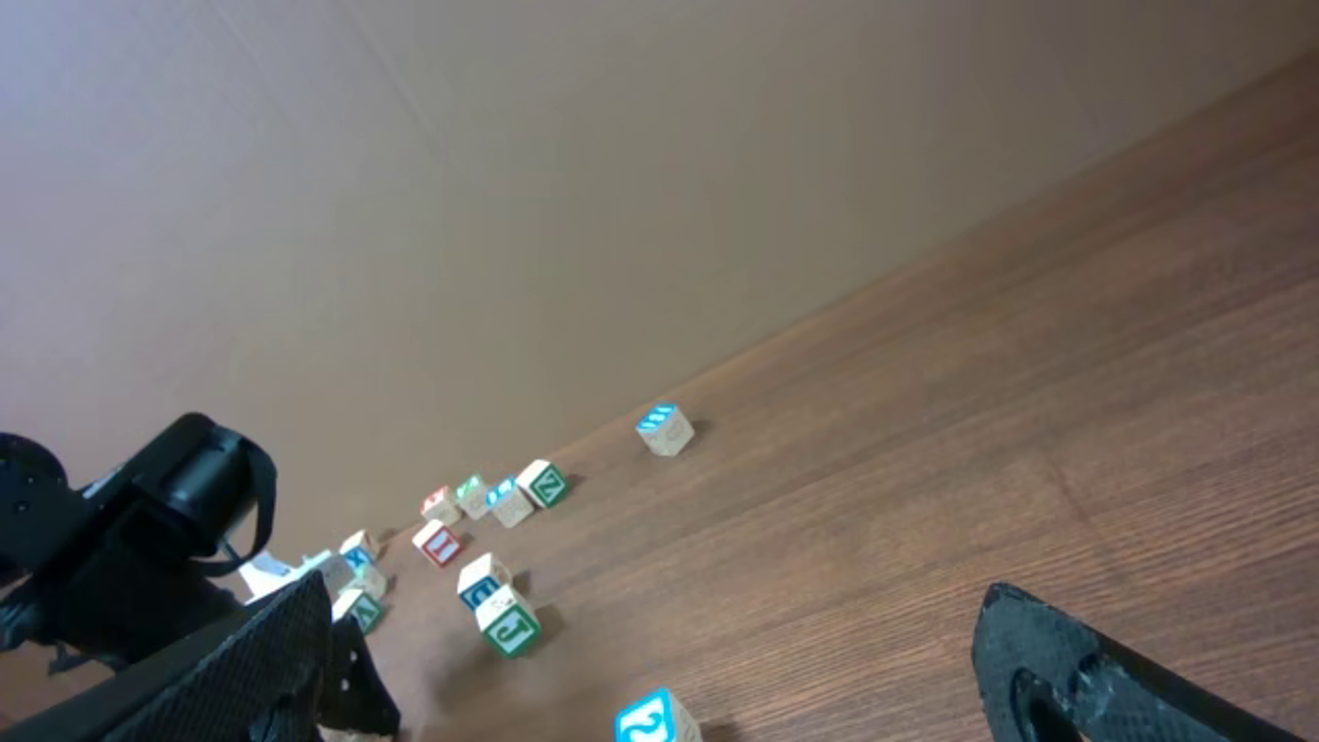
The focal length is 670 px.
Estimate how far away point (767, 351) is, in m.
0.606
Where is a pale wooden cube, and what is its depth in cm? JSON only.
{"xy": [483, 576], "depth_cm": 49.3}
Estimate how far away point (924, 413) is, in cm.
40.9
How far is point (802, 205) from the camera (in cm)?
57.4
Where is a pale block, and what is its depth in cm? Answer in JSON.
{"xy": [510, 506], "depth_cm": 60.0}
